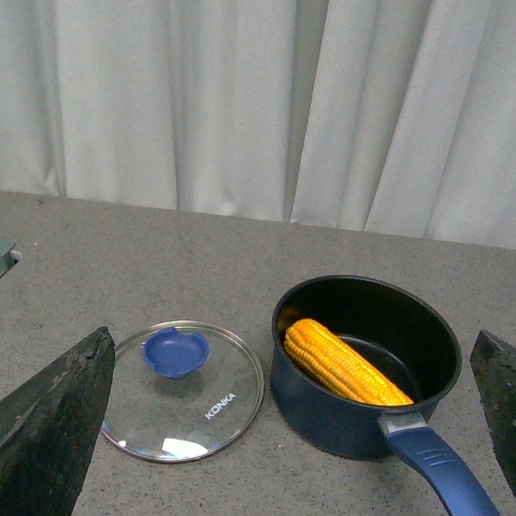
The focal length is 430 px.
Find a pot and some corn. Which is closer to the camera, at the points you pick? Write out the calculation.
Pot: at (387, 325), depth ≈ 46.5 cm
Corn: at (316, 349), depth ≈ 41.3 cm
Depths: 41.3 < 46.5
Closer: corn
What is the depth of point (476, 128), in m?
0.619
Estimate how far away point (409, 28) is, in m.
0.558
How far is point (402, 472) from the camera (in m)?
0.371
